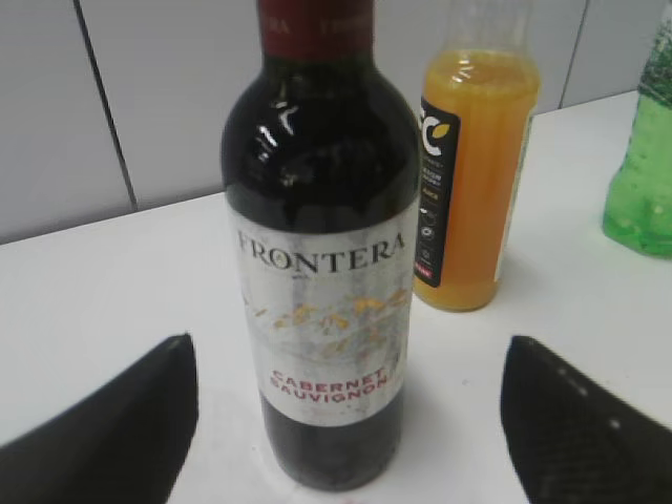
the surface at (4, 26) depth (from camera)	27.9 centimetres
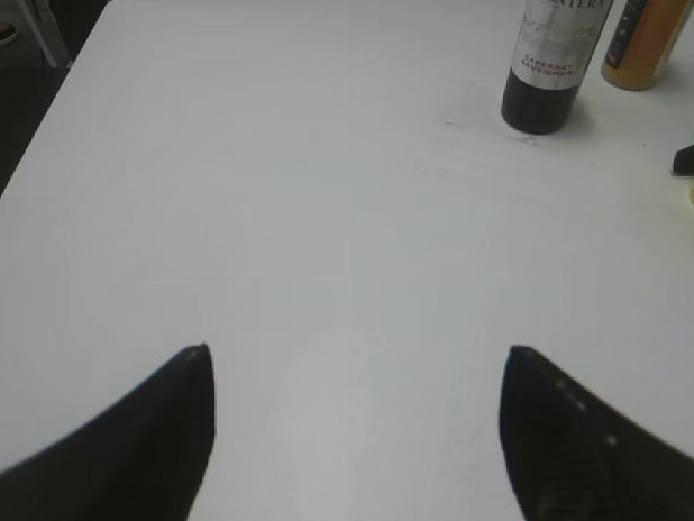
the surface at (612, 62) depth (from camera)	50.1 centimetres
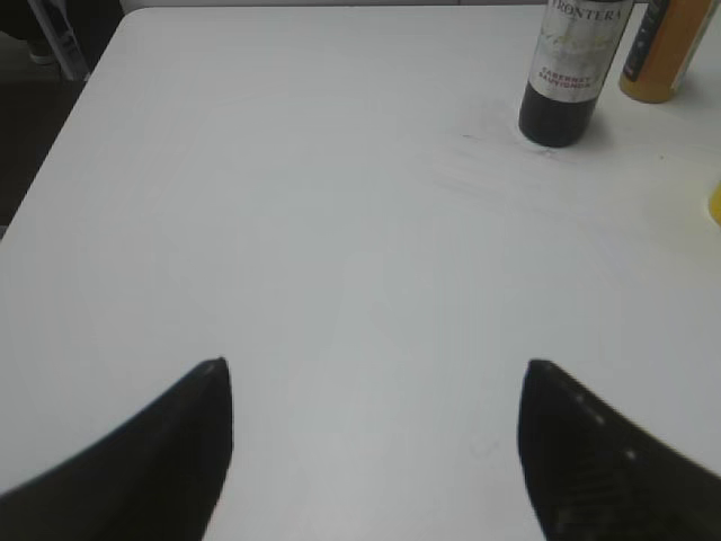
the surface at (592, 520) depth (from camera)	8.7 centimetres
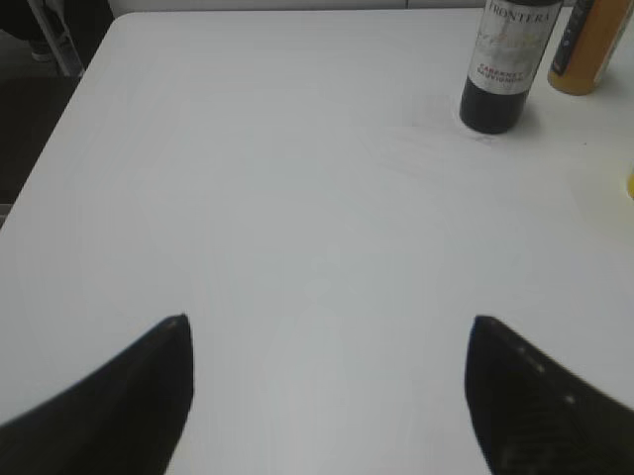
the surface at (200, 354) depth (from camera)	34.2 centimetres
